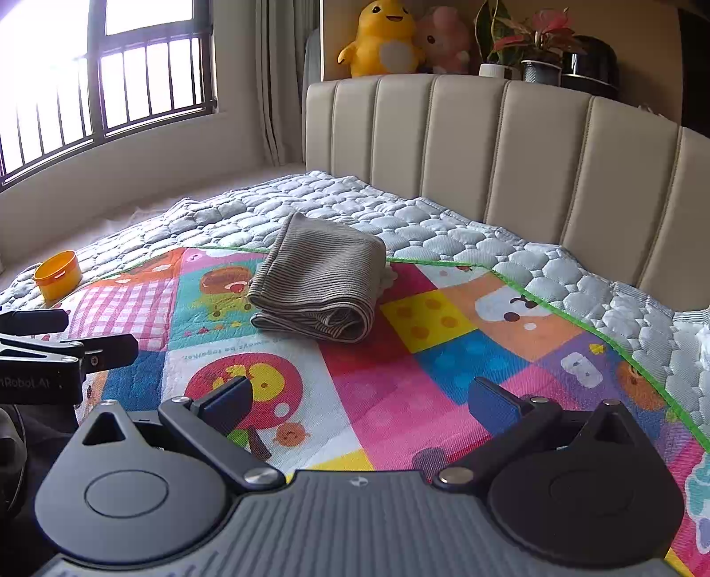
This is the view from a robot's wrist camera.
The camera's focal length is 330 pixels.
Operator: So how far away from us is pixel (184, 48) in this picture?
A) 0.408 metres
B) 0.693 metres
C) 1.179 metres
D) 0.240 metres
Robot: C) 1.179 metres
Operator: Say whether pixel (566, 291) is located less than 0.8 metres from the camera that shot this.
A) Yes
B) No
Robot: A) Yes
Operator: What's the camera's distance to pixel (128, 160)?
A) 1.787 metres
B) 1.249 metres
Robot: B) 1.249 metres
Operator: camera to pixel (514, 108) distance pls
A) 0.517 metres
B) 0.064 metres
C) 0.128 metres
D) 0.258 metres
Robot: A) 0.517 metres
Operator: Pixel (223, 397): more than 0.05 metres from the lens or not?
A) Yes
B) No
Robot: A) Yes
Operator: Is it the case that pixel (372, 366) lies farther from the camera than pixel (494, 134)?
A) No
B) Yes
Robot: A) No
